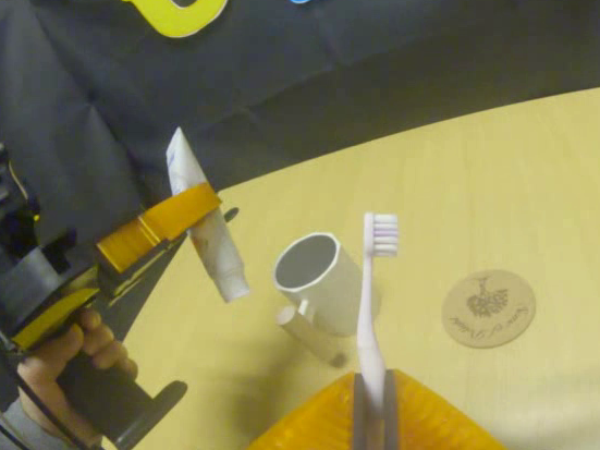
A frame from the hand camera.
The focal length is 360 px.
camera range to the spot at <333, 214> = 58 centimetres.
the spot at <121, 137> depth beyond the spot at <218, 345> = 56 centimetres.
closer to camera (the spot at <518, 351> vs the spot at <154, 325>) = The spot at <518, 351>.
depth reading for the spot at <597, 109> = 41 centimetres.
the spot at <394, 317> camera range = 35 centimetres.
